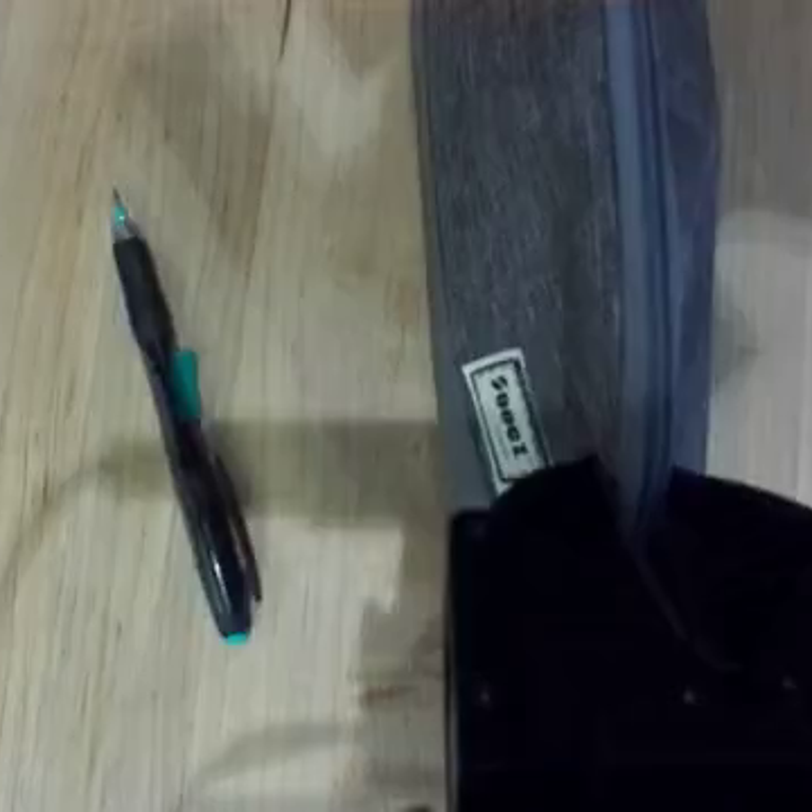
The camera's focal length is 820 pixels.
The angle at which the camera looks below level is 82°.
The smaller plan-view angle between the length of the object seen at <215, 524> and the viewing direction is 19°.
